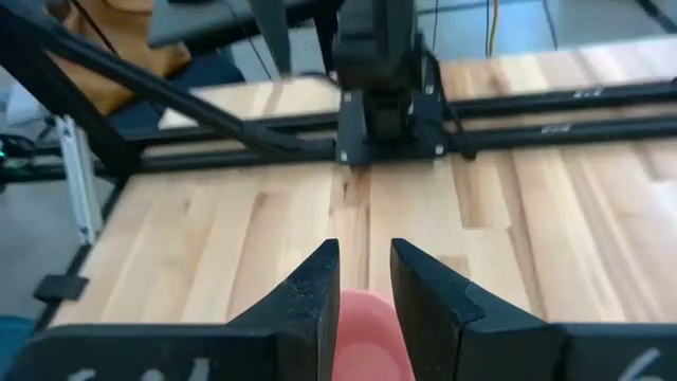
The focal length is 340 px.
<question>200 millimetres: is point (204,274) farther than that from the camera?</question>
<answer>Yes</answer>
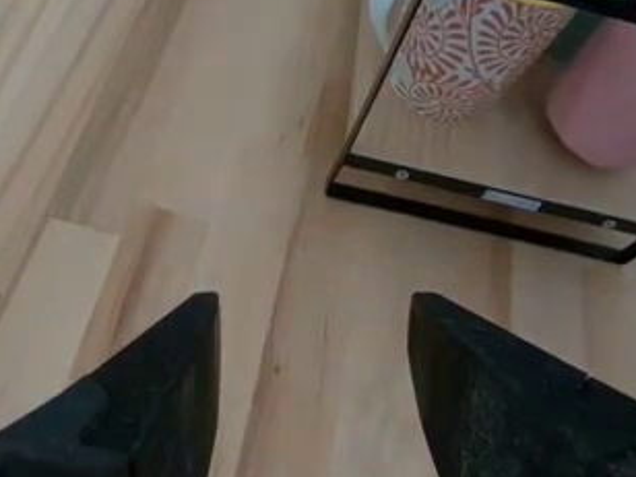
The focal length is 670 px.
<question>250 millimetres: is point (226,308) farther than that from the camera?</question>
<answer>Yes</answer>
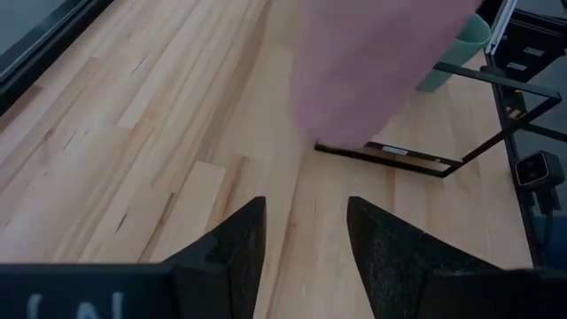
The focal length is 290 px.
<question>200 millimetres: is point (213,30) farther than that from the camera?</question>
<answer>Yes</answer>
